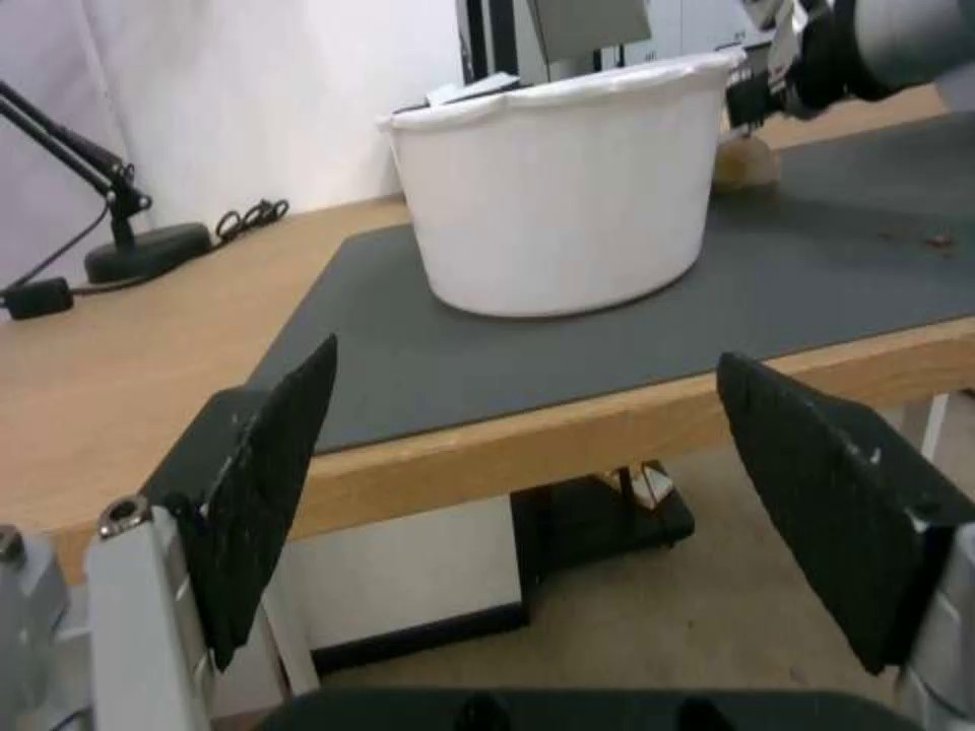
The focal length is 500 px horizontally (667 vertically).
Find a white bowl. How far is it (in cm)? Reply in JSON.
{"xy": [557, 196], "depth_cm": 25.4}
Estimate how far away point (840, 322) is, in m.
0.242
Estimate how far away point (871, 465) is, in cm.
8.0
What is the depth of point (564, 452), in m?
0.226
